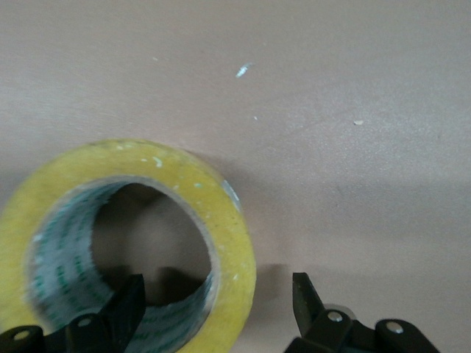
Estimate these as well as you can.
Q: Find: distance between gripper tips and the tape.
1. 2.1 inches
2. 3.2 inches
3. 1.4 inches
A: 2
